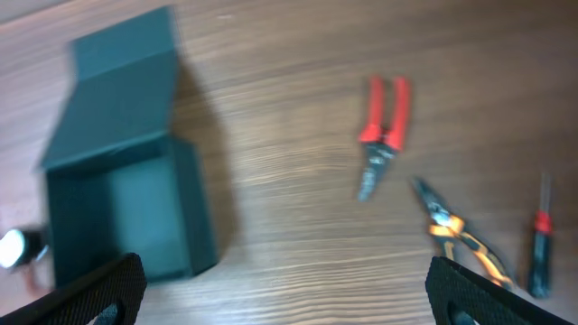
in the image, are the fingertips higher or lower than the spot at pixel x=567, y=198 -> lower
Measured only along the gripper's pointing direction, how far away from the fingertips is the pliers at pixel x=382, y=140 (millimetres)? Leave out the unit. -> 291
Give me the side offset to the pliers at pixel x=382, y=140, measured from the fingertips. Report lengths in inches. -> right: 4.9
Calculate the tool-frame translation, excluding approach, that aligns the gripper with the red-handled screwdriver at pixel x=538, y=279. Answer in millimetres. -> right: 286, then down: 188
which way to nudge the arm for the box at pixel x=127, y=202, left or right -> left
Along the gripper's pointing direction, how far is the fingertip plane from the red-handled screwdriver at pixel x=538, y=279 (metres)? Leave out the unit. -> 0.176
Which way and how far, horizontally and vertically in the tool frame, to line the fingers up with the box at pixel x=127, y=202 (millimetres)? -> left: 248, then down: 174
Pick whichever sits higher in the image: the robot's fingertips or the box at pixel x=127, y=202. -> the box at pixel x=127, y=202
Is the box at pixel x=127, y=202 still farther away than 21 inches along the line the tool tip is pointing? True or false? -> false
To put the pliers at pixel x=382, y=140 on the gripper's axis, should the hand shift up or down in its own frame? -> down
